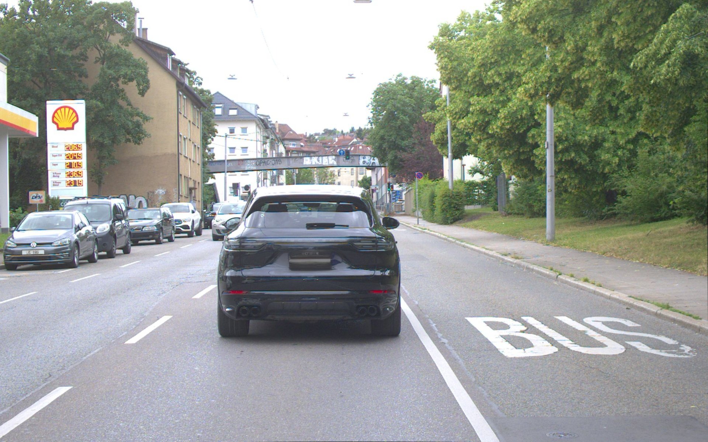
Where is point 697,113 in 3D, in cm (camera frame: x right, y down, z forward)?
(812, -239, 2961)

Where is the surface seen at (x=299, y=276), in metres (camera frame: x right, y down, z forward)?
(-0.51, 0.59, 12.51)

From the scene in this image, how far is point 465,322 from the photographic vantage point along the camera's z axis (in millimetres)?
15731

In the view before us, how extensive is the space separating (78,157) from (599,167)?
27276mm

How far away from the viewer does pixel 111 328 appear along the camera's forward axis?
15.1 m

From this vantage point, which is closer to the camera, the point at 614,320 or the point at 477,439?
the point at 477,439

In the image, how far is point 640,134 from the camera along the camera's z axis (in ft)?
129

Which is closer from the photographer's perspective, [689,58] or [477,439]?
[477,439]

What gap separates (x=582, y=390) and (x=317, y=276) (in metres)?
3.41

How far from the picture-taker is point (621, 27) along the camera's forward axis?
96.0 ft

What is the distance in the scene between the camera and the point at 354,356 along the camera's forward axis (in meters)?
12.2

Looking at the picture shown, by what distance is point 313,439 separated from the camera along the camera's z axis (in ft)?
26.5

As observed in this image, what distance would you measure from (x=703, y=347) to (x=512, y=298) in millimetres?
6457

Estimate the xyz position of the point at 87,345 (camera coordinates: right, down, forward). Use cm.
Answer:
(-285, 138, 1363)

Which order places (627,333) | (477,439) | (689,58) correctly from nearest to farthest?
(477,439) < (627,333) < (689,58)

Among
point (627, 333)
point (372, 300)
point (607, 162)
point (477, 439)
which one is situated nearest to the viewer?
point (477, 439)

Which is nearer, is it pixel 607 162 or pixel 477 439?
pixel 477 439

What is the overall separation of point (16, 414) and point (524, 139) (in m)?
34.0

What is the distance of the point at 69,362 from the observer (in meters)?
12.0

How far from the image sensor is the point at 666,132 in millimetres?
32943

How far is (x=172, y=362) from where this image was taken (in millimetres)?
11726

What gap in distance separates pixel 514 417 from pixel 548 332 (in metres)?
5.69

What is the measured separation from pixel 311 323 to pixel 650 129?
28419mm
